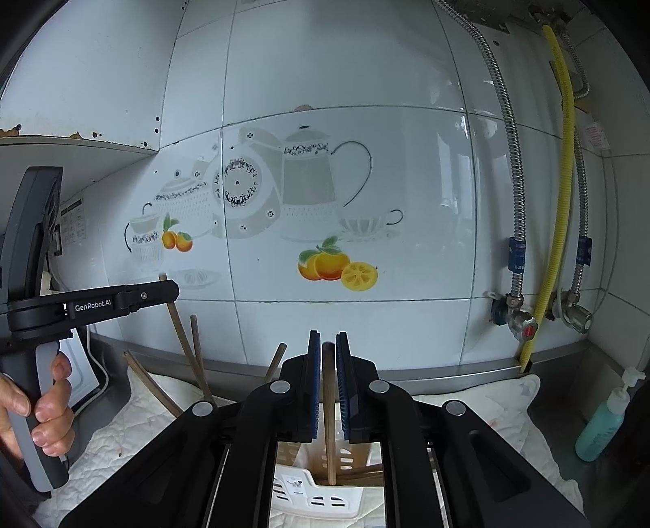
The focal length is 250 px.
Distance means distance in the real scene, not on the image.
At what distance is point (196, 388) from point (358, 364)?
1.258ft

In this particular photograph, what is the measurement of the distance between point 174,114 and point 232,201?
0.198 m

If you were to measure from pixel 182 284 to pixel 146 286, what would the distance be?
214mm

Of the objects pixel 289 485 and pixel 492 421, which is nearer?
pixel 289 485

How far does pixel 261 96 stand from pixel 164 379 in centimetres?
49.3

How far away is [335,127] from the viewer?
26.8 centimetres

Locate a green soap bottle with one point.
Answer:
(605, 418)

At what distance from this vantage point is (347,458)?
0.634 ft

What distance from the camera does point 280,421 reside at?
68mm

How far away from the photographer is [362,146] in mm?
271

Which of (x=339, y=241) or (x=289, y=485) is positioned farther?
(x=339, y=241)

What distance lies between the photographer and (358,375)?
86 millimetres

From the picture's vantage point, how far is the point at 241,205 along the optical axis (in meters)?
0.308

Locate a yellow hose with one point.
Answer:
(561, 203)

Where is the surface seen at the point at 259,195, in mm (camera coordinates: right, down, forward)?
(-83, -104, 302)

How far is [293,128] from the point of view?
0.275 metres

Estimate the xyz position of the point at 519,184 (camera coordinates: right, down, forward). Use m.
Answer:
(0.230, -0.108, 0.213)

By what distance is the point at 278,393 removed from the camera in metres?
0.072
